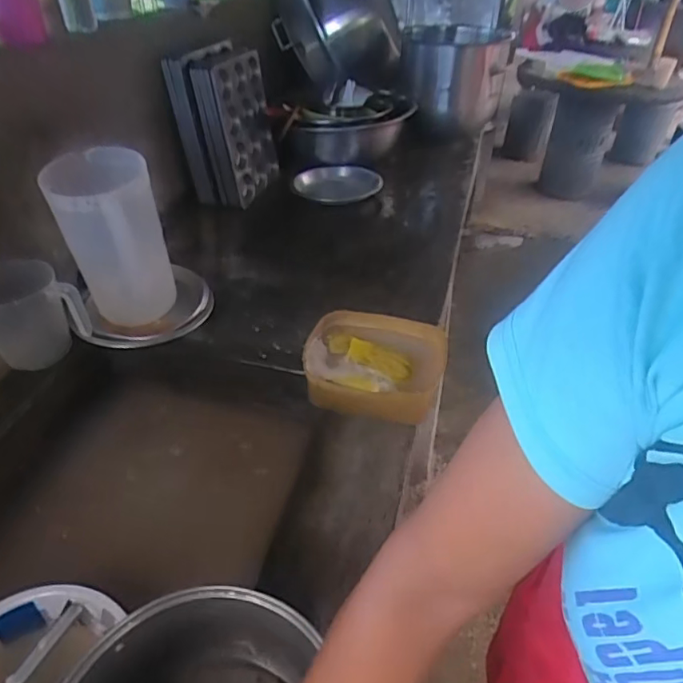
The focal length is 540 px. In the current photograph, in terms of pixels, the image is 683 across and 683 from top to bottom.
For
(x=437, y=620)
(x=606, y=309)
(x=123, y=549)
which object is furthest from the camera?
(x=123, y=549)

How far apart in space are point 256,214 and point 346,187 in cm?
31.9

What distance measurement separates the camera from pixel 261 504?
2.576ft

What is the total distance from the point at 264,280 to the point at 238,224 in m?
0.27

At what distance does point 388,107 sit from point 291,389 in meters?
1.02

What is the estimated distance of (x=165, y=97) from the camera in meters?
1.17

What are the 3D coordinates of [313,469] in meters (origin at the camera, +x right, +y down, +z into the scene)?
(-0.037, 0.167, 0.702)

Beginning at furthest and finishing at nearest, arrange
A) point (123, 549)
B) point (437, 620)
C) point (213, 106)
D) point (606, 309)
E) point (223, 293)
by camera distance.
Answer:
point (213, 106)
point (223, 293)
point (123, 549)
point (437, 620)
point (606, 309)

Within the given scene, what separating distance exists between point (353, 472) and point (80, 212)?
524 mm

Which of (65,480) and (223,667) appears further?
(65,480)

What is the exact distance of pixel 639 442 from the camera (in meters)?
0.20

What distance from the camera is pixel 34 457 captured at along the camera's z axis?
2.469ft

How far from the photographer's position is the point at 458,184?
4.798ft

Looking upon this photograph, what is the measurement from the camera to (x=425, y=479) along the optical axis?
1.55 metres

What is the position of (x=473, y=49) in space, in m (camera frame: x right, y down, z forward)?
(0.379, -0.840, 1.546)

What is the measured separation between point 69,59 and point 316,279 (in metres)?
0.62

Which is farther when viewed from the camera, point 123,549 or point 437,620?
point 123,549

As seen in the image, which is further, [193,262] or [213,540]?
[193,262]

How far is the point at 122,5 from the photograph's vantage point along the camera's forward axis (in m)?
1.06

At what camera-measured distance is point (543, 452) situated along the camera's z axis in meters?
0.23

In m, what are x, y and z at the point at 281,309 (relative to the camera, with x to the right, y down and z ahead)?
(-0.113, -0.059, 1.005)

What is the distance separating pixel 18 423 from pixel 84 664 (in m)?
0.45

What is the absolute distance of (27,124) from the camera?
3.024 ft
